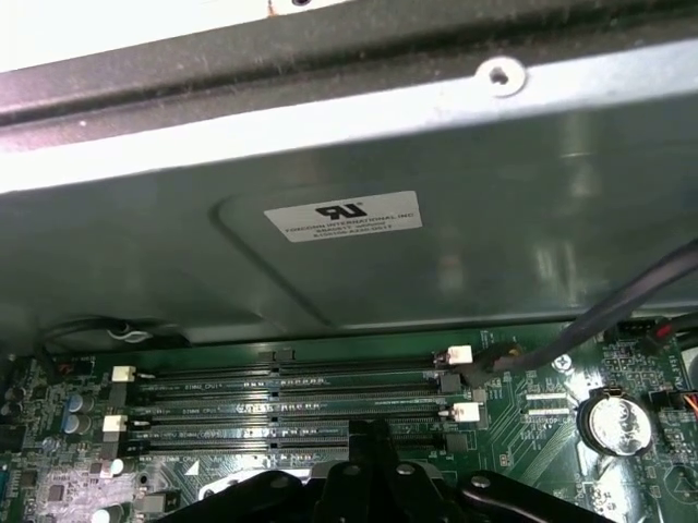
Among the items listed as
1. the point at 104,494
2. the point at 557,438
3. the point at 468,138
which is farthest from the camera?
the point at 104,494

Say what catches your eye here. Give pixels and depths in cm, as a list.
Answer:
- white label (344,216): 8.6 cm

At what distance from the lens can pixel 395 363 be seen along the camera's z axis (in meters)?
0.176

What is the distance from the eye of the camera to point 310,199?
0.259ft

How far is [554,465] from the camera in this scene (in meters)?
0.155

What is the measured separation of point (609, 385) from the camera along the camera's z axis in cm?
16.0

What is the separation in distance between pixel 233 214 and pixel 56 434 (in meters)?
0.181

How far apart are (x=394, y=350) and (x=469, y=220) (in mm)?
100

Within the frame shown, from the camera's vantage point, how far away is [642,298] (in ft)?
0.301

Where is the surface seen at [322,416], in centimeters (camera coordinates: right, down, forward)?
(-1.1, 6.1, 17.5)

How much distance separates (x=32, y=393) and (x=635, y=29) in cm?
25.8

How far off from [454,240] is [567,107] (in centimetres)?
5.7

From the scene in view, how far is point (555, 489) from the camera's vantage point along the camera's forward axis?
0.500 ft

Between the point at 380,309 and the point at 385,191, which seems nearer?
the point at 385,191

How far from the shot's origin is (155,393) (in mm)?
187

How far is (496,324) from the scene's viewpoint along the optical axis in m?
0.174

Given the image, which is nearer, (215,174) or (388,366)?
(215,174)

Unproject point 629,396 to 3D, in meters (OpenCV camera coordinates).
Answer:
(0.100, 0.046, 0.153)
